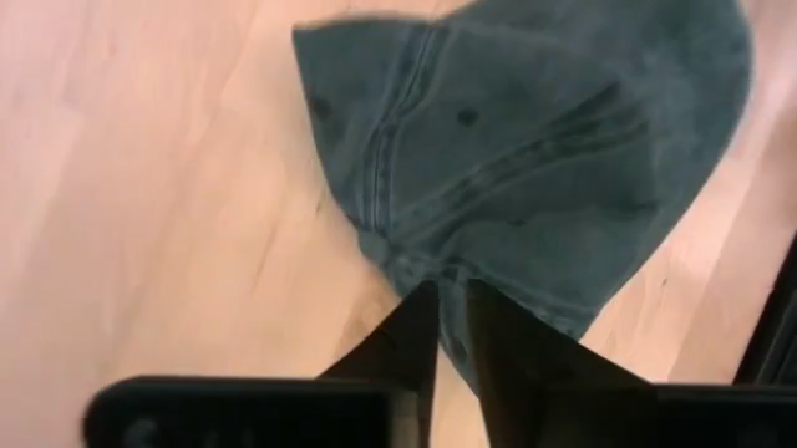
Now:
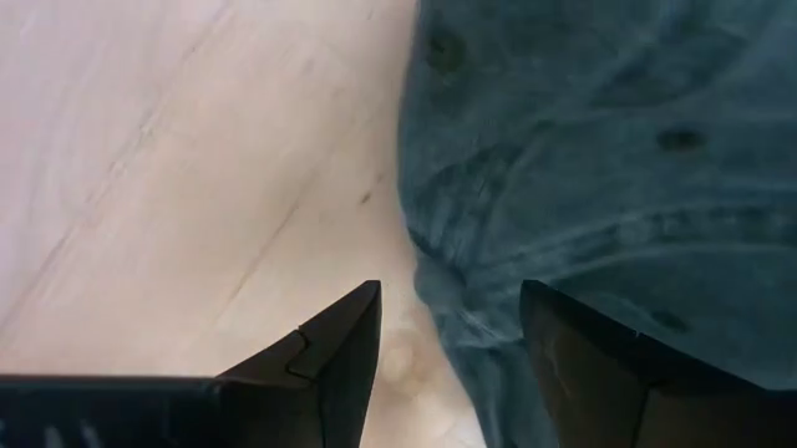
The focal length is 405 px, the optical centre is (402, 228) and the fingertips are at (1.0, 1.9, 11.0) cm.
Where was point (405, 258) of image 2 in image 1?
[350, 237]
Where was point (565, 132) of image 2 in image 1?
[407, 132]
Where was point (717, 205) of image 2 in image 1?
[517, 147]
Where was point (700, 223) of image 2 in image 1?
[515, 161]
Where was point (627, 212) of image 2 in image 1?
[470, 168]
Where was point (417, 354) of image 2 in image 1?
[380, 301]
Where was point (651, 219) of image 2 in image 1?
[488, 168]
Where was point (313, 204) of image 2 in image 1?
[287, 222]
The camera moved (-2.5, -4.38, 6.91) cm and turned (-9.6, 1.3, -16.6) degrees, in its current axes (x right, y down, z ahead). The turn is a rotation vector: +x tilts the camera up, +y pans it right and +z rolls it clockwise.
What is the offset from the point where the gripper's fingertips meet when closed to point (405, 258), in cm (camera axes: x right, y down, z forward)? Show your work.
Same point in image 1: (350, 237)
Lens distortion: small
Without the rotation = (350, 237) rotated by (9.6, -1.3, 16.6) degrees = (349, 153)
Parallax in y = 153 - 258 = -105 px
Pixels from centre = 153 - 228 = -75 px
Depth = (focal length × move down - pixels from centre × move ahead) / parallax = (405 × (-4.38) - (-75) × 6.91) / (-105) = (-1773.9 - (-518.25)) / (-105) = -1255.65 / (-105) = 12.0 cm
Right of the camera = (x - centre x) × depth / focal length = (405 - 402) × 12.0 / 405 = 0.1 cm
Down from the camera = (y - centre y) × depth / focal length = (258 - 228) × 12.0 / 405 = 0.9 cm
Offset = (right, down, depth) - fingertips = (0.1, 0.9, 12.0) - (1.0, 1.9, 11.0) = (-0.9, -1.0, 1.0) cm
Between the fingers? maybe
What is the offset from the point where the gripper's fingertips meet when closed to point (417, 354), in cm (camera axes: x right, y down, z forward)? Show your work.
Same point in image 1: (380, 301)
Lens distortion: small
Without the rotation = (380, 301) rotated by (9.6, -1.3, 16.6) degrees = (361, 223)
Parallax in y = 223 - 354 = -131 px
Pixels from centre = 223 - 228 = -5 px
Depth = (focal length × move down - pixels from centre × move ahead) / parallax = (405 × (-4.38) - (-5) × 6.91) / (-131) = (-1773.9 - (-34.55)) / (-131) = -1739.35 / (-131) = 13.3 cm
Right of the camera = (x - centre x) × depth / focal length = (417 - 402) × 13.3 / 405 = 0.5 cm
Down from the camera = (y - centre y) × depth / focal length = (354 - 228) × 13.3 / 405 = 4.1 cm
Offset = (right, down, depth) - fingertips = (0.5, 4.1, 13.3) - (1.0, 1.9, 11.0) = (-0.5, 2.2, 2.3) cm
Between the fingers? no
